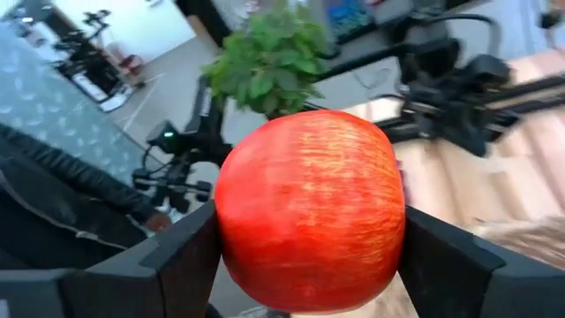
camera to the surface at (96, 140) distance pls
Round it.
1.93 m
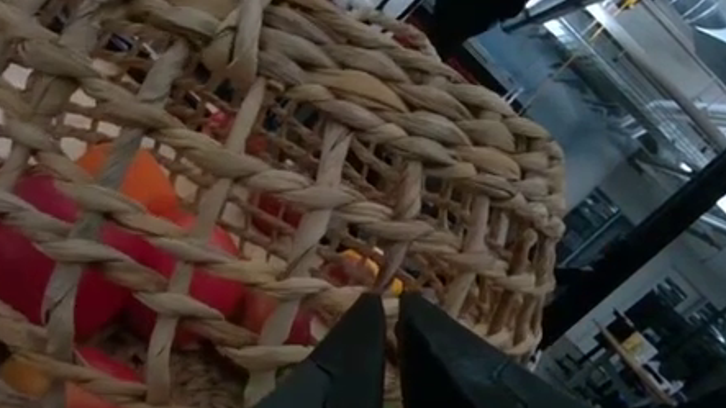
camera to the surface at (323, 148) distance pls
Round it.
0.14 m
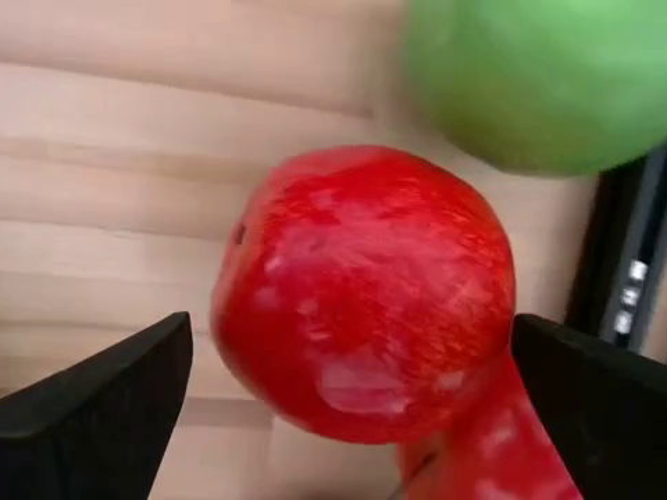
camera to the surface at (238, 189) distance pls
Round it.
0.16 m
